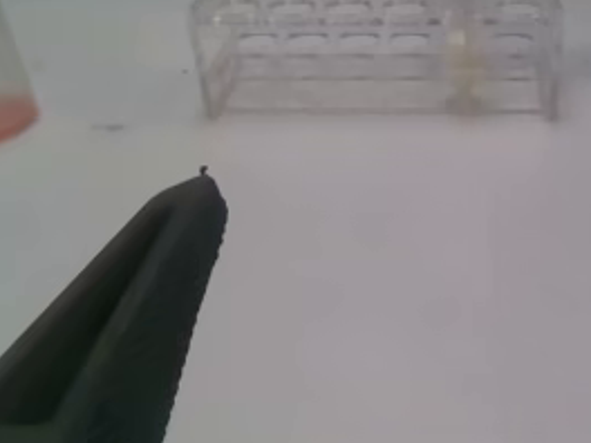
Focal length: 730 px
What's the spatial distance between point <298, 316> and point <374, 435> in mm? -> 78
Find the depth of point <392, 343>. (in mm) -> 332
Who is nearer to the camera, point <374, 435> or point <186, 99>? -> point <374, 435>
How far off is point <287, 19> from whoever took this picture in mm? -> 510
Estimate how far from the lens point <283, 269> is. (in mm) -> 382
